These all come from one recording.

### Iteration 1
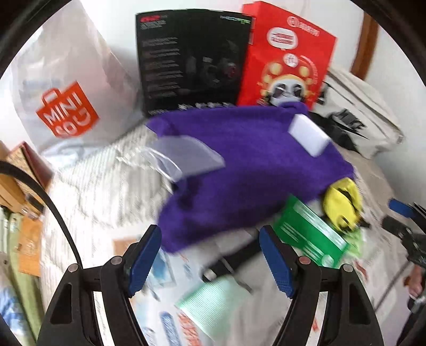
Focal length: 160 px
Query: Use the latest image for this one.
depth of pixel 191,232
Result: 17.3 centimeters
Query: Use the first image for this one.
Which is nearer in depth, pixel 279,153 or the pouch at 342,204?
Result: The pouch at 342,204

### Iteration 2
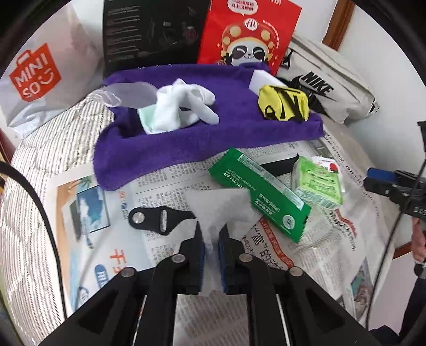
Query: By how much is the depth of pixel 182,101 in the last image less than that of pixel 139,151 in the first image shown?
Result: 11.5 centimeters
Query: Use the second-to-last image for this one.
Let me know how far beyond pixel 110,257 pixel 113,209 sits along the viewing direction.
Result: 3.9 centimeters
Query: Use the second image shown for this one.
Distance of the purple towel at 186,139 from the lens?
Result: 15.7 centimeters
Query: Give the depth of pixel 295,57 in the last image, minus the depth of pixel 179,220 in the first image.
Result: 13.8 centimeters
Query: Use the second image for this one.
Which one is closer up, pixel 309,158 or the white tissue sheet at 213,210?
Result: The white tissue sheet at 213,210
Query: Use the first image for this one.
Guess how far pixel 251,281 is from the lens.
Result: 16.5 centimeters
